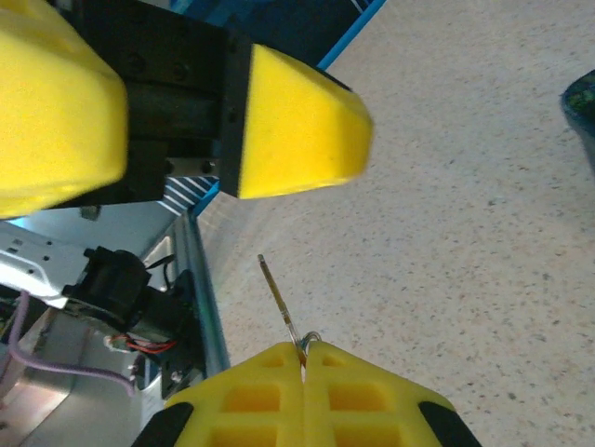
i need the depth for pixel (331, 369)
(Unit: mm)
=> Approx. 76 mm.
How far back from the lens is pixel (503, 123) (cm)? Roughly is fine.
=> Approx. 31 cm.
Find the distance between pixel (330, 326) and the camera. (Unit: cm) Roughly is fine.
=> Approx. 32 cm.
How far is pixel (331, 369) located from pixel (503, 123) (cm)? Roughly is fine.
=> Approx. 31 cm.
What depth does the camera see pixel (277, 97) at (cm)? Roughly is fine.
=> Approx. 12 cm.
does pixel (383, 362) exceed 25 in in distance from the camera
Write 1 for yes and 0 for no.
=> 0
